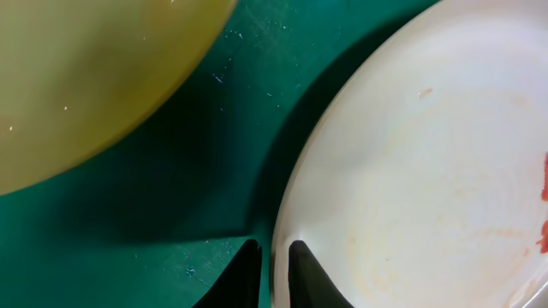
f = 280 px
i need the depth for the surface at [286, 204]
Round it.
4 in from the camera.
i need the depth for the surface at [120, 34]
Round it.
3 in from the camera.
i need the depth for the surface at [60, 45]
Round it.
3 in from the camera.
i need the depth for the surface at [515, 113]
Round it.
4 in from the camera.
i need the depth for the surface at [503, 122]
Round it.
4 in from the camera.
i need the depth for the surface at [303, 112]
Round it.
4 in from the camera.
